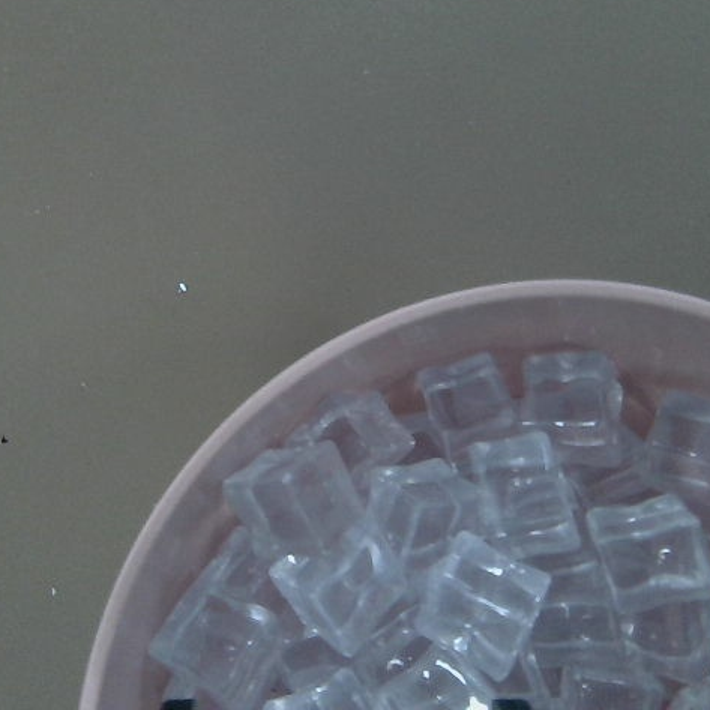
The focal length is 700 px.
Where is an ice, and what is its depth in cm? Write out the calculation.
Position in the image: (482, 601)
Endpoints: (427, 576), (529, 631)
Size in the image = sqrt((529 - 427)**2 + (631 - 576)**2) = 116 px
Physical size ~ 2.7 cm
Distance from the camera = focal length * physical size / size in the image = 700 * 2.7 / 116 = 16.3 cm
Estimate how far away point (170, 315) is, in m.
0.245
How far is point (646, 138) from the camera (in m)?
0.251
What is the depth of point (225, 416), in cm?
24.2
